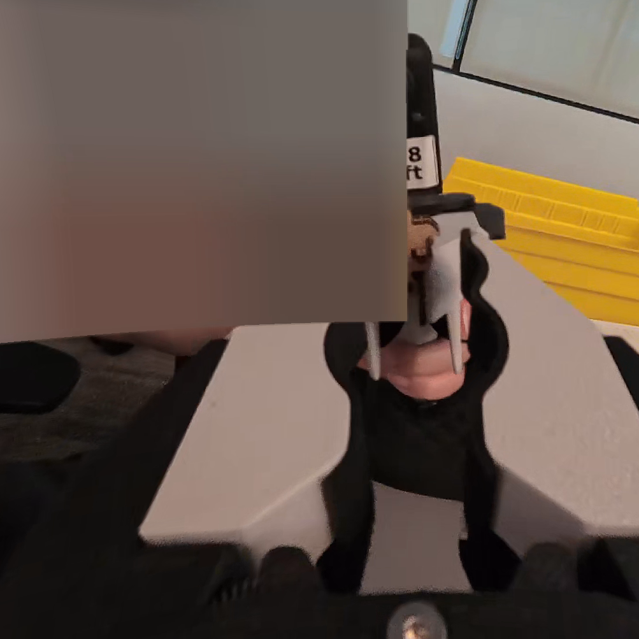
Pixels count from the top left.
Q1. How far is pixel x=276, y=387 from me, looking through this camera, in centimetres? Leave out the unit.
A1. 8.8

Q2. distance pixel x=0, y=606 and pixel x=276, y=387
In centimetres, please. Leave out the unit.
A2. 4.0

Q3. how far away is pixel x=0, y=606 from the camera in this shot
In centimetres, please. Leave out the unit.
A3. 6.8

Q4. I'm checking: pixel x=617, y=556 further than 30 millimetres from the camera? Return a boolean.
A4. True

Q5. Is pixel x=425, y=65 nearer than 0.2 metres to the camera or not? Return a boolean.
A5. False

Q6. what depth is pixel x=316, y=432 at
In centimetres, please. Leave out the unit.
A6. 7.9

